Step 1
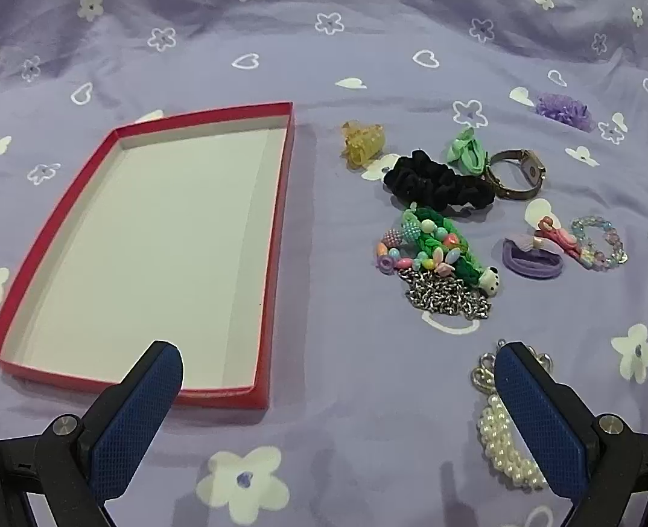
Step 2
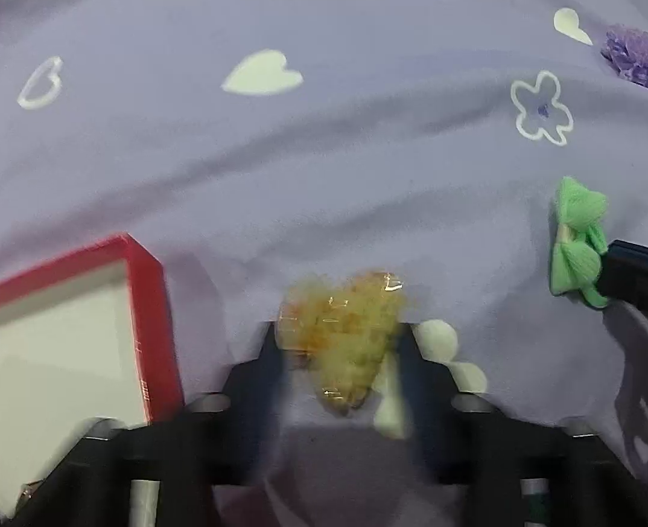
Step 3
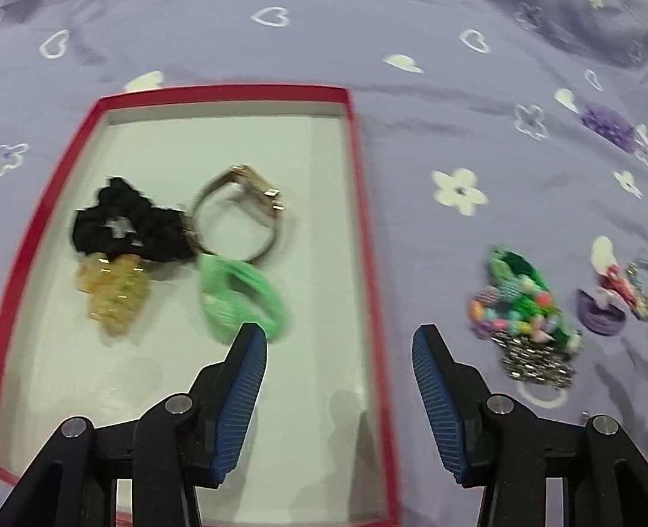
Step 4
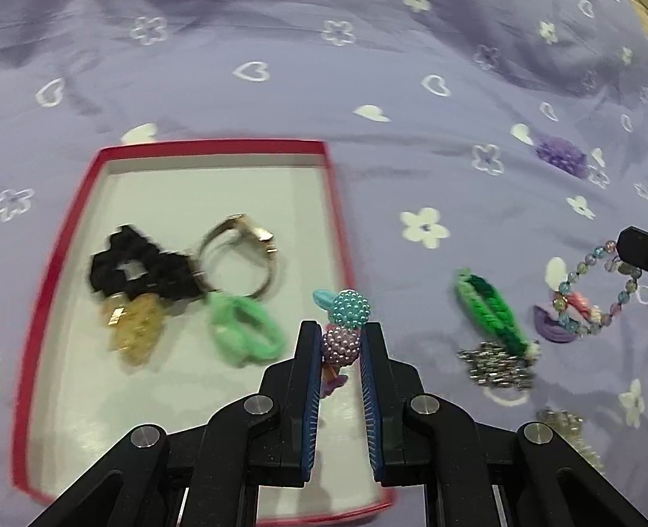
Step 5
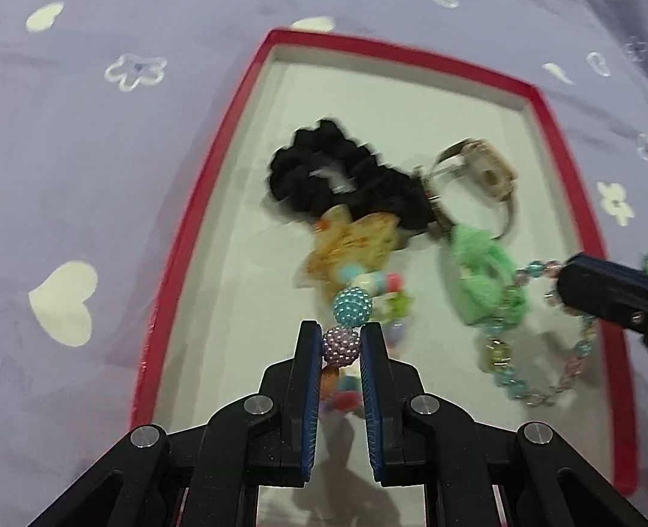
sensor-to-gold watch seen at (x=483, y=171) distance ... 0.200 m.
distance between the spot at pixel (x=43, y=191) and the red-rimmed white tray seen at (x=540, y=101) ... 0.334 m.
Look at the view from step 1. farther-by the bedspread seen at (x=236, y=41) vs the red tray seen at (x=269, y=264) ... 0.228 m.
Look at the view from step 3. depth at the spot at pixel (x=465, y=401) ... 0.080 m.
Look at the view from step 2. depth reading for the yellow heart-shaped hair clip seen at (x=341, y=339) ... 0.111 m.
